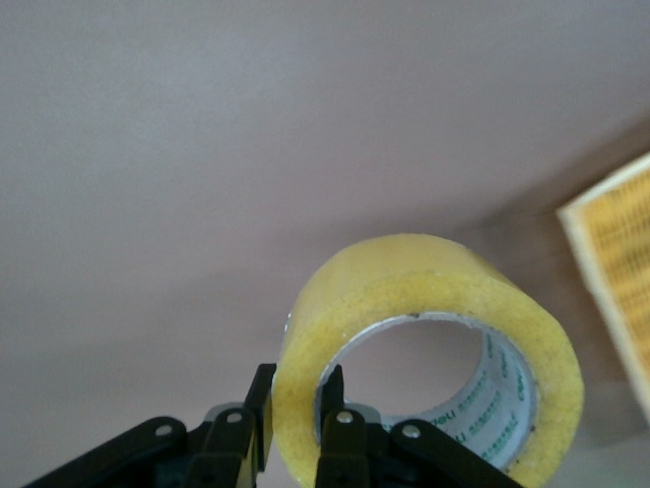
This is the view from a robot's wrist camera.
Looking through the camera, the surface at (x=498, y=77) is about 316 mm away.
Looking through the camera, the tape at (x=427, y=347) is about 371 mm away.
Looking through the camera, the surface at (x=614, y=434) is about 385 mm away.
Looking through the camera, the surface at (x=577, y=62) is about 313 mm away.
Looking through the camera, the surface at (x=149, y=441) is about 105 mm away.
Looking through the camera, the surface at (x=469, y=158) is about 330 mm away.
